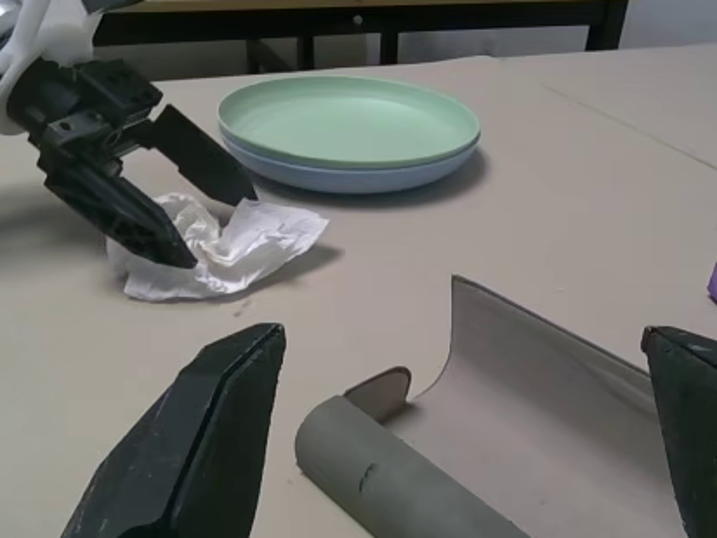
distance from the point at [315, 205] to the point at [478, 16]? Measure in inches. Straight line: 42.7 in.
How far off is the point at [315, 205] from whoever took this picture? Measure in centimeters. The depth is 44.4 cm.
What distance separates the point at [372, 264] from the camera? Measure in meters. Maybe 0.383 m.
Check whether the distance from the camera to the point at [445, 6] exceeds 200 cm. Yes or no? no
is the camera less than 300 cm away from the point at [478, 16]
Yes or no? yes
